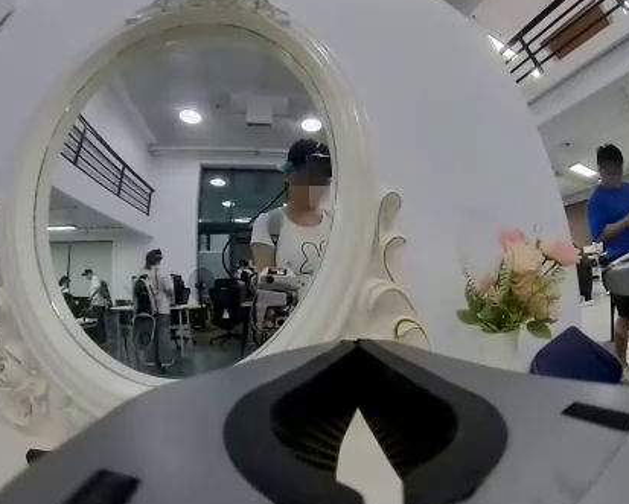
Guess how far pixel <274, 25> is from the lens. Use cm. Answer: ~29.4 cm.
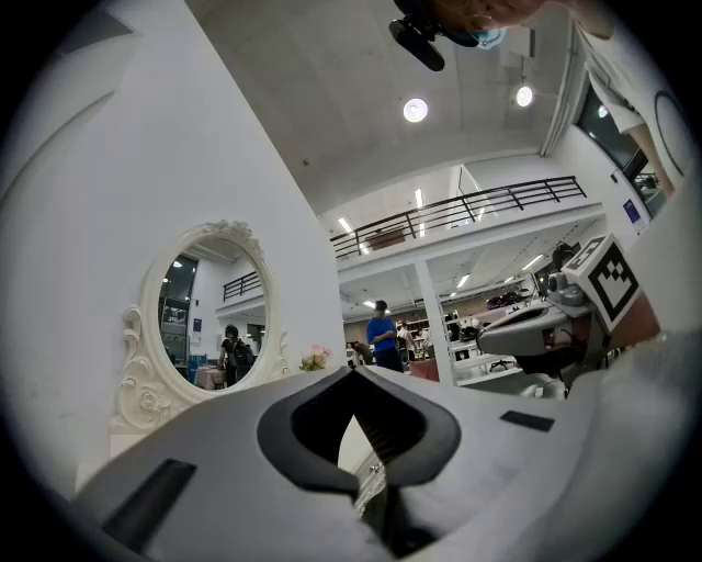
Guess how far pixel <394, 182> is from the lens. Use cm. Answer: ~414.8 cm.
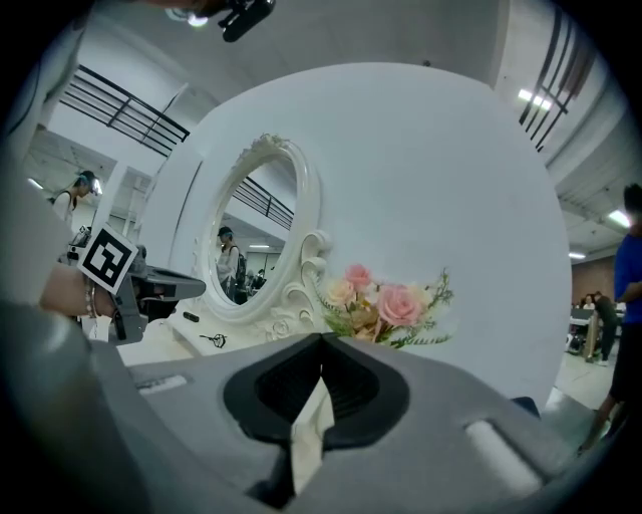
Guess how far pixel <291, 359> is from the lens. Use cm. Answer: ~7.0 cm.
